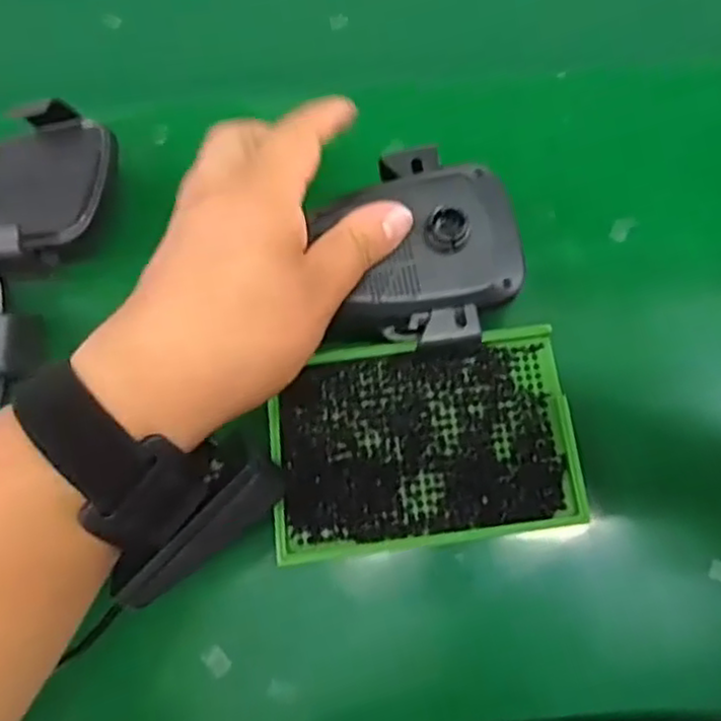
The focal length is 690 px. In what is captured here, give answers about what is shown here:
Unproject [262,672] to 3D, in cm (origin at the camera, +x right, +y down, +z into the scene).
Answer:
(-4.1, 13.3, 33.2)

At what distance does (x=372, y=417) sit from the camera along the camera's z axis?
0.338 metres

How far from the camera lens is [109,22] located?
1.798 ft

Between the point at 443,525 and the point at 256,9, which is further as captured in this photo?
the point at 256,9

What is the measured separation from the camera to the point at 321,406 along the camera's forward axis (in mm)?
340

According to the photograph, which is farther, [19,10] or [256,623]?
[19,10]

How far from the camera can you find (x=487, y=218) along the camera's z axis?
0.303 metres

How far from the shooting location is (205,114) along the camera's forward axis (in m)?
0.604

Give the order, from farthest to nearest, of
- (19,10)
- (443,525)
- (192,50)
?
(192,50)
(19,10)
(443,525)

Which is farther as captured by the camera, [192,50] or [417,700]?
[192,50]

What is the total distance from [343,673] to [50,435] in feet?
0.572

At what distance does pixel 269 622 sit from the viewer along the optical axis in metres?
0.333

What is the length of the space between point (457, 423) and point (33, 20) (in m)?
0.456

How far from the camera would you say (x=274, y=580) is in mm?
331

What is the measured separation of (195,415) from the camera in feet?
0.794

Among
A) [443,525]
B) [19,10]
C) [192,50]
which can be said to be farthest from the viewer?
[192,50]

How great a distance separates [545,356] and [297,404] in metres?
0.122

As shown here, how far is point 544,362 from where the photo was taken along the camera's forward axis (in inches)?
13.23

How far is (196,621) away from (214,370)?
0.477ft

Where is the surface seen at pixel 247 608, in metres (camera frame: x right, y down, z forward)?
(-0.048, 0.107, 0.334)

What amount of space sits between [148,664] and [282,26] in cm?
51.1

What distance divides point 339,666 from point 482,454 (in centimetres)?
11.0

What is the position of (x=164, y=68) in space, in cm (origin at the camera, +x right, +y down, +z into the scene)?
(-16.9, -25.5, 58.3)
